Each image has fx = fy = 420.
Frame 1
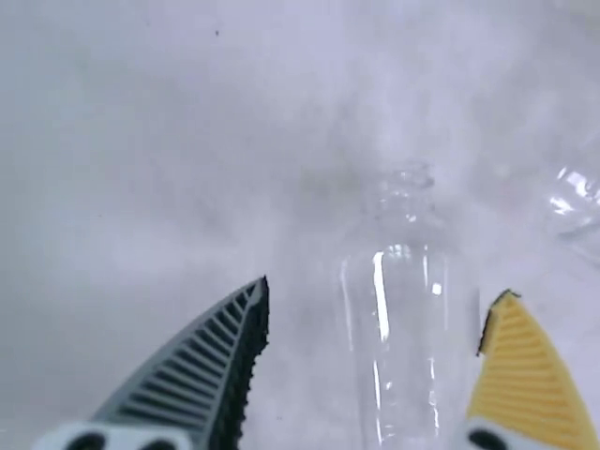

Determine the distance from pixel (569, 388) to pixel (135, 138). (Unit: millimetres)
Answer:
The actual distance between pixel (569, 388) and pixel (135, 138) is close to 133 millimetres.
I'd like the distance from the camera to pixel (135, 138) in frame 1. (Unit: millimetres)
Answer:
The scene depth at pixel (135, 138) in frame 1 is 135 millimetres.
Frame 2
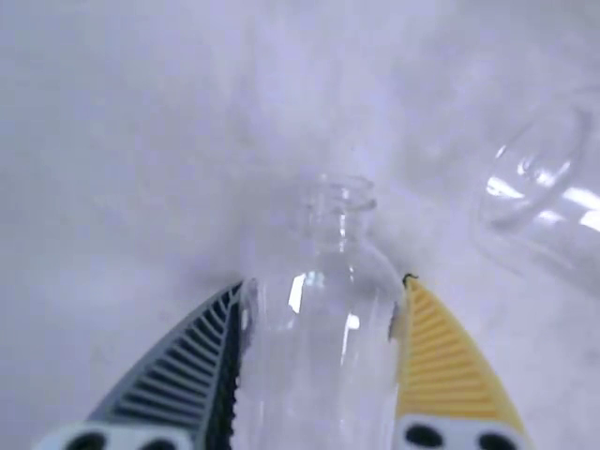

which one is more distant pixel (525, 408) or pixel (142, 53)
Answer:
Between pixel (525, 408) and pixel (142, 53), the greater distance from the camera belongs to pixel (525, 408).
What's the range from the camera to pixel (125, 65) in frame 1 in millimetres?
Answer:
The scene depth at pixel (125, 65) in frame 1 is 129 millimetres.
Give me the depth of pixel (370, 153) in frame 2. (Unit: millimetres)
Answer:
Pixel (370, 153) in frame 2 sits 117 millimetres from the camera.
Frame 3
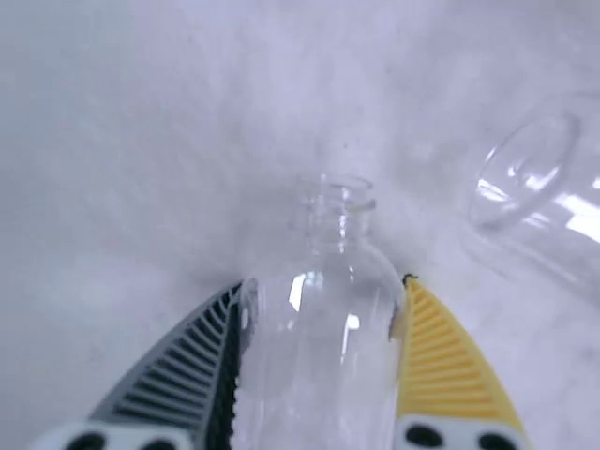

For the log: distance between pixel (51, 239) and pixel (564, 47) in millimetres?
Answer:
Straight-line distance, pixel (51, 239) to pixel (564, 47): 151 millimetres.
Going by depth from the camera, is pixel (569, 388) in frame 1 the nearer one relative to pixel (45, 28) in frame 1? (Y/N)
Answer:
Y.
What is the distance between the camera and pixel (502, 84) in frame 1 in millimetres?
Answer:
Pixel (502, 84) in frame 1 lies at roughly 128 millimetres from the camera.
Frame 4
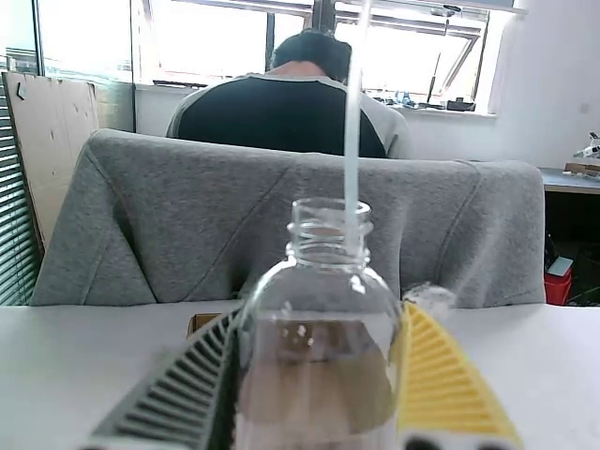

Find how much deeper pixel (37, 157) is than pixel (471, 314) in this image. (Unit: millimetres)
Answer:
The depth of pixel (37, 157) exceeds that of pixel (471, 314) by 475 millimetres.
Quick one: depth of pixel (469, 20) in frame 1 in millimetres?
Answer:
Pixel (469, 20) in frame 1 is at a depth of 123 millimetres.
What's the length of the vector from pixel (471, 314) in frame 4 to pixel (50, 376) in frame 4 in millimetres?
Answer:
Straight-line distance, pixel (471, 314) in frame 4 to pixel (50, 376) in frame 4: 438 millimetres.
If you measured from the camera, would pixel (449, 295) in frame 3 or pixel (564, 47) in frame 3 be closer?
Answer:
Comparing pixel (449, 295) in frame 3 with pixel (564, 47) in frame 3, the nearer to the camera is pixel (564, 47) in frame 3.
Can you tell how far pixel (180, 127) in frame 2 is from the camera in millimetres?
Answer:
Pixel (180, 127) in frame 2 is at a depth of 116 millimetres.
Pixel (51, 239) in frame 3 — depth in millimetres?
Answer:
Pixel (51, 239) in frame 3 lies at roughly 125 millimetres from the camera.
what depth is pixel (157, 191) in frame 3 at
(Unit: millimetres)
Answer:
Looking through the camera, pixel (157, 191) in frame 3 is about 121 millimetres away.
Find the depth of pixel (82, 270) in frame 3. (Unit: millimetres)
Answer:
The distance between the lens and pixel (82, 270) in frame 3 is 128 millimetres.
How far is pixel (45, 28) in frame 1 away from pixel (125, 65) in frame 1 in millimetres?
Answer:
From pixel (45, 28) in frame 1 to pixel (125, 65) in frame 1 it is 26 millimetres.
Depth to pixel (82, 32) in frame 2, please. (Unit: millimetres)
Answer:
The distance from the camera to pixel (82, 32) in frame 2 is 109 millimetres.
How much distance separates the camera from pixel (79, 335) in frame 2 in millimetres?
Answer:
The range from the camera to pixel (79, 335) in frame 2 is 134 millimetres.
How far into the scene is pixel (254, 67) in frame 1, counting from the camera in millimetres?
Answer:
The camera is separated from pixel (254, 67) in frame 1 by 128 millimetres.
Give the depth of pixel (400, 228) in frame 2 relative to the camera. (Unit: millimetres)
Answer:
From the lens, pixel (400, 228) in frame 2 is about 123 millimetres away.
